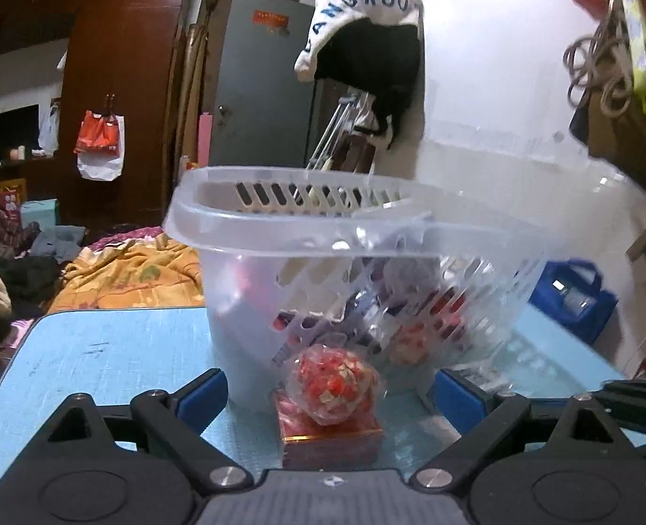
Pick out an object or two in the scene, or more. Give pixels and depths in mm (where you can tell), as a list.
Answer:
- round red-and-white wrapped packet (333, 385): 155 mm
- red box (333, 439): 160 mm
- clear slotted basket (311, 223)
- light blue tabletop (96, 359): 222 mm

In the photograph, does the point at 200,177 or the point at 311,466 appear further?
the point at 200,177

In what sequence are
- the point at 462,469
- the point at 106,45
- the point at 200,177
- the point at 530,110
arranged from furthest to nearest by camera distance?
1. the point at 106,45
2. the point at 530,110
3. the point at 200,177
4. the point at 462,469

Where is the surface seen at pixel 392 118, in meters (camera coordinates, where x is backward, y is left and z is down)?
(-1.352, -0.283, -0.604)

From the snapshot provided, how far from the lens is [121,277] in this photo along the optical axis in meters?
0.88

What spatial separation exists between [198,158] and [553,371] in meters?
2.68

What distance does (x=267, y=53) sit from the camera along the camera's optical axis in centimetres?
230.8

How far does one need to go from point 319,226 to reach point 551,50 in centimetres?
100.2

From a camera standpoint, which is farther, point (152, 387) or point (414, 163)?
point (414, 163)

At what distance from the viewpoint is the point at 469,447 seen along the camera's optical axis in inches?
2.55

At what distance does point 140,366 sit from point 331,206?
226mm

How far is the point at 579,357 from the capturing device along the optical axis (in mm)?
307

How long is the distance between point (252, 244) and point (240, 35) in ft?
8.96

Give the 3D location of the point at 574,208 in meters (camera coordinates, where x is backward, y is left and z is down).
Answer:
(-0.677, -0.602, -0.146)

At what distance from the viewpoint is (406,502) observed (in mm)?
49

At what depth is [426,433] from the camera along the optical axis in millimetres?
208

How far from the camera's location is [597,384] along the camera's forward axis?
0.26 metres

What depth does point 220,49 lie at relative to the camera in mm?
2204
